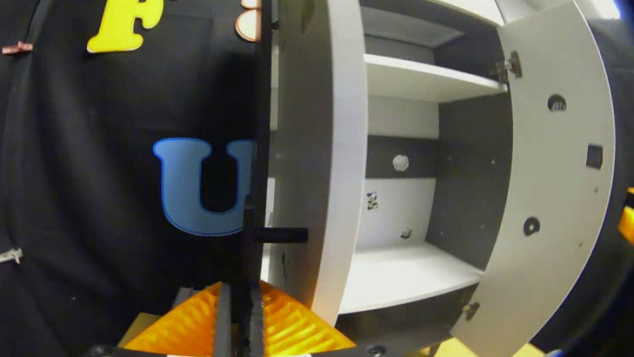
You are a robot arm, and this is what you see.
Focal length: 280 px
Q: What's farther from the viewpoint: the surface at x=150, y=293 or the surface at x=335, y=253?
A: the surface at x=150, y=293
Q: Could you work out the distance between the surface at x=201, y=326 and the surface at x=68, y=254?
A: 58.5 cm
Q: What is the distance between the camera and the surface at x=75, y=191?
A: 39.0 cm
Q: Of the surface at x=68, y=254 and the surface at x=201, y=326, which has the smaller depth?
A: the surface at x=201, y=326
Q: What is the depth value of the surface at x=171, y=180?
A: 44.2 cm
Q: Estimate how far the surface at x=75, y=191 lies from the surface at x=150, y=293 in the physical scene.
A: 29.2 cm
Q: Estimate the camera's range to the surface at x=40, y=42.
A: 29.5 cm
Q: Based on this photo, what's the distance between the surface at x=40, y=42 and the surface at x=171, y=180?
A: 48.1 cm
